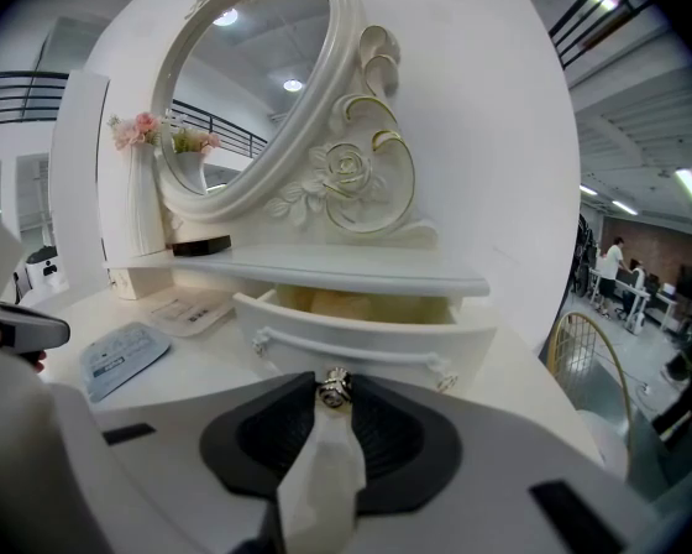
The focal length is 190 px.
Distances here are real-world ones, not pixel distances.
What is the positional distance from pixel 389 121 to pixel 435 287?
212 millimetres

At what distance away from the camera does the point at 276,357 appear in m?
0.120

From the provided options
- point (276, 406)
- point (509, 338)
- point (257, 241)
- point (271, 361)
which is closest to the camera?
point (276, 406)

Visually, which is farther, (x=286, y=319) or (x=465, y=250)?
(x=465, y=250)

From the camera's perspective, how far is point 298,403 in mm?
80

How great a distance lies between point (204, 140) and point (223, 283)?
1.222 ft

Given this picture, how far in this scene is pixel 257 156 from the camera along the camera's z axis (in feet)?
0.748

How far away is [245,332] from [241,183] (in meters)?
0.230

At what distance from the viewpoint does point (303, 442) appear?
79 millimetres

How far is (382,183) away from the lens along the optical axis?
0.213m

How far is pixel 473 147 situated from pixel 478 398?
0.291m

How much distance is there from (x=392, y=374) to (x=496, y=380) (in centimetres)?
12.5

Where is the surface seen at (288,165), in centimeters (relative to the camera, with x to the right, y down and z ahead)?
(-7.7, -15.4, 22.9)

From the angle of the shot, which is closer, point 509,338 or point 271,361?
point 271,361

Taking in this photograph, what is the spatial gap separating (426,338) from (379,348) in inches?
1.09

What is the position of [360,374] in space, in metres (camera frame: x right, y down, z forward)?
(0.009, 0.059, 0.106)

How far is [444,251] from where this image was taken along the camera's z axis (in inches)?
9.44

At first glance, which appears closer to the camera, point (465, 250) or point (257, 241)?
point (465, 250)

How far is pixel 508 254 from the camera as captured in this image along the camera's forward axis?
0.742ft

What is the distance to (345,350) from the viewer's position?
106mm

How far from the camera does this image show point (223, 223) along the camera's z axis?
11.21 inches

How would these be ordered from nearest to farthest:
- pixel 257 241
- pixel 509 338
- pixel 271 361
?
pixel 271 361 → pixel 509 338 → pixel 257 241

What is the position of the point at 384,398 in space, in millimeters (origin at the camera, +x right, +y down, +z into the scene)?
(17, 53, 71)
